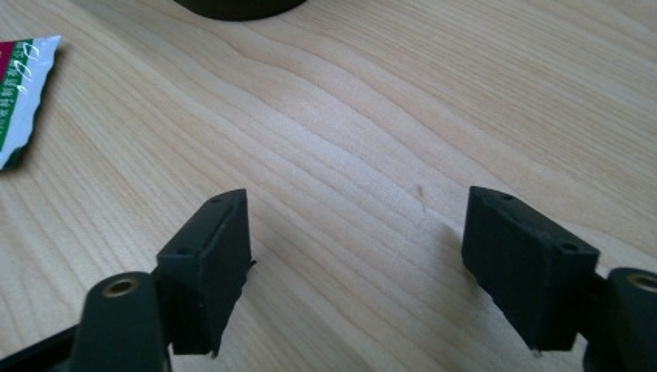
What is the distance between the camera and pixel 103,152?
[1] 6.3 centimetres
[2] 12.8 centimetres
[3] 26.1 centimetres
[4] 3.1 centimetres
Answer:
2
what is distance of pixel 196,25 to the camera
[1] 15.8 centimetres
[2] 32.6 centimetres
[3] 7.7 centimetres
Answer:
1
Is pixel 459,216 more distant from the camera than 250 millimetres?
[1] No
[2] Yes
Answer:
1
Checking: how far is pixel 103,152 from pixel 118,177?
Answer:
1.4 centimetres
